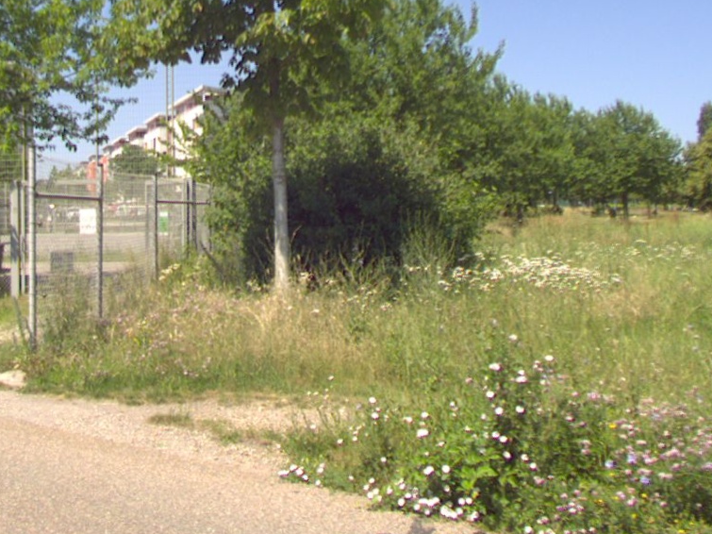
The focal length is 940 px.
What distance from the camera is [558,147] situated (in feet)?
212

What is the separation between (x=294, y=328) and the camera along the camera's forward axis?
28.3ft

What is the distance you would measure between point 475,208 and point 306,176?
3597 mm

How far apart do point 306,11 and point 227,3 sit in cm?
100

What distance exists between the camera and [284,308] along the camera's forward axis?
958 centimetres

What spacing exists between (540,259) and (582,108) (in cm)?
6254

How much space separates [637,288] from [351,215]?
3.98 meters

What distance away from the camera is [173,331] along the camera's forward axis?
8.05 meters

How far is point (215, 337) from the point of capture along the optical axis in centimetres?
875

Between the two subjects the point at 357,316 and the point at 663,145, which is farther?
the point at 663,145

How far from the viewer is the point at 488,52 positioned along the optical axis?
1178 inches

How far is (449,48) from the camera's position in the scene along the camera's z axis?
30.1m

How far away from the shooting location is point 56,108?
1686 cm

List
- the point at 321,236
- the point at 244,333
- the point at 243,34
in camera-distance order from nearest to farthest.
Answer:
the point at 244,333 < the point at 243,34 < the point at 321,236

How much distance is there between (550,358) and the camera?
858 centimetres

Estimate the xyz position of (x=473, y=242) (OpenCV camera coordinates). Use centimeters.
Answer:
(159, -35, 1382)

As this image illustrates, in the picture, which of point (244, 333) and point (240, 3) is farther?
point (240, 3)

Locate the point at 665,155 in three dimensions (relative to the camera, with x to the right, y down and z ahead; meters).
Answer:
(23.03, -8.46, 77.84)

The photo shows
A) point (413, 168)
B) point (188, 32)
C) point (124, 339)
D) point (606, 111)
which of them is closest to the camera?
point (124, 339)

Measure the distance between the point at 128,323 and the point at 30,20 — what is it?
829 centimetres

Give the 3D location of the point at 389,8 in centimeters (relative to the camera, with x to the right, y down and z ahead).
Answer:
(36, -271, 1030)

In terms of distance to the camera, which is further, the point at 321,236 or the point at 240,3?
the point at 321,236

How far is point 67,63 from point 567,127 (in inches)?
2090
